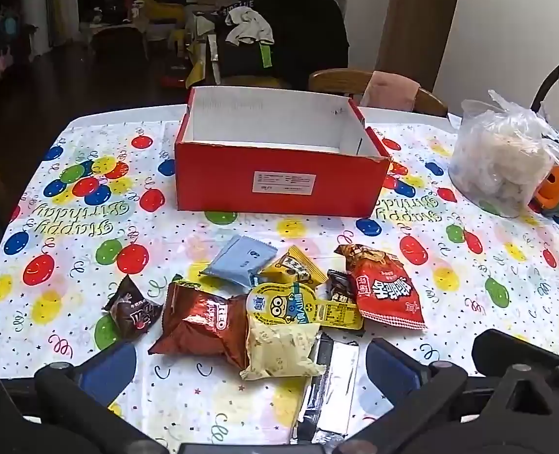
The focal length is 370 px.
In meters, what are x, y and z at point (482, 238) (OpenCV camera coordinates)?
(0.338, 0.014, 0.541)

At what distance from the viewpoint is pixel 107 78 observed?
2.761m

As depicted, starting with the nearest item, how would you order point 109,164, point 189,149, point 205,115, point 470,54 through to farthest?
point 189,149 < point 109,164 < point 205,115 < point 470,54

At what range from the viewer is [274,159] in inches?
17.72

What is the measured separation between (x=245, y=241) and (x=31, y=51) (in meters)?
4.614

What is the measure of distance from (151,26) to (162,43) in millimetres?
589

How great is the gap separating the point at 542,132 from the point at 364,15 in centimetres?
196.7

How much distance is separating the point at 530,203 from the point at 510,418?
2.588 ft

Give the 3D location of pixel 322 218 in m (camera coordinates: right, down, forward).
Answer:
(0.061, -0.012, 0.521)

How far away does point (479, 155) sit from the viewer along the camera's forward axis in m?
0.584

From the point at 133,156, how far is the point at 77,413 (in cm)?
58.7

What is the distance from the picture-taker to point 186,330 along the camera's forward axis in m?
0.310

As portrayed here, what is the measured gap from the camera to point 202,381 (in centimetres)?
31.8

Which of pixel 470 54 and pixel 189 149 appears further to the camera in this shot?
pixel 470 54

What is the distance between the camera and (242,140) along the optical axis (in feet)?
2.145

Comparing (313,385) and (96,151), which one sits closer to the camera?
(313,385)

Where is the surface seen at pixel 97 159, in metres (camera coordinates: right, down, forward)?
(-0.311, -0.122, 0.571)

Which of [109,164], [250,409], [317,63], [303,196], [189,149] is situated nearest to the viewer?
[250,409]

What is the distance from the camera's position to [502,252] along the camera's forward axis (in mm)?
521

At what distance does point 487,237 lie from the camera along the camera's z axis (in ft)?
1.789

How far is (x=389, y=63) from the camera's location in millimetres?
2346

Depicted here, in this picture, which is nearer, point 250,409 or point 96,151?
point 250,409

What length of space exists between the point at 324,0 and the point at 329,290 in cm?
213.5
